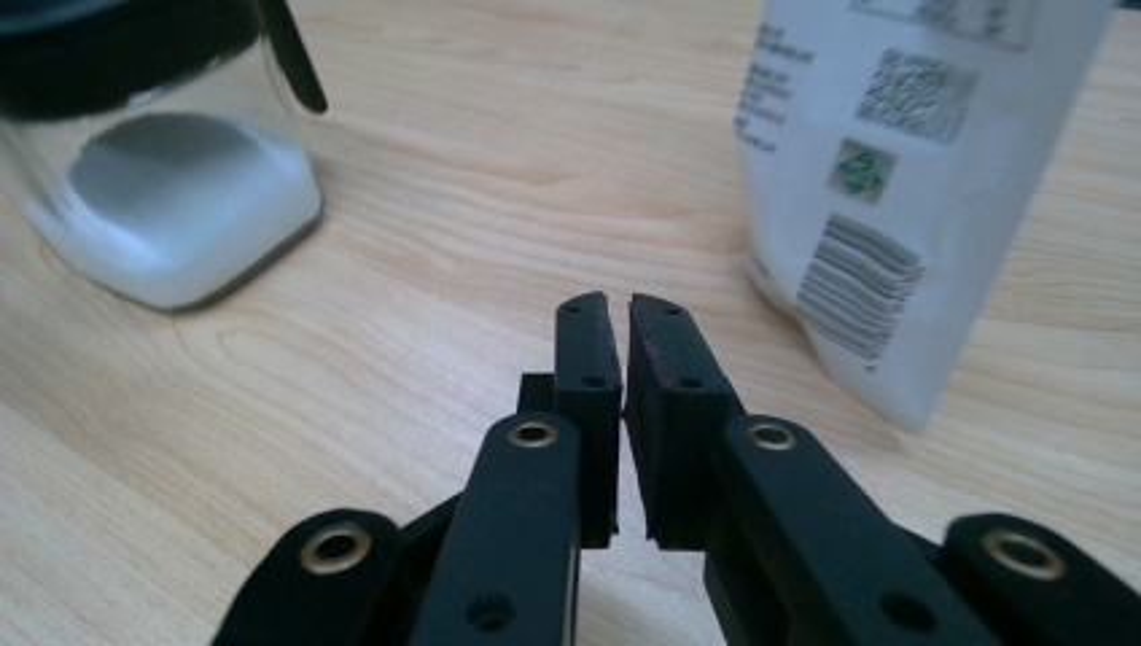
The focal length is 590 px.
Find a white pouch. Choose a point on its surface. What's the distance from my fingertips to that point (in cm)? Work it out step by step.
Where the fingertips would meet: pixel (615, 357), depth ~ 11.2 cm
White pouch: pixel (900, 176), depth ~ 12.7 cm
Forward = object depth - fingertip depth = 12.7 - 11.2 = 1.5 cm
Right of the fingertips ~ 6.3 cm
Down from the fingertips ~ -3.9 cm
Straight-line distance = sqrt(forward**2 + right**2 + down**2) = sqrt(1.5**2 + 6.3**2 + (-3.9)**2) = 7.6 cm
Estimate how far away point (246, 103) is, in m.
0.16
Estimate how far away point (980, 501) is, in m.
0.14
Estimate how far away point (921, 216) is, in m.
0.13
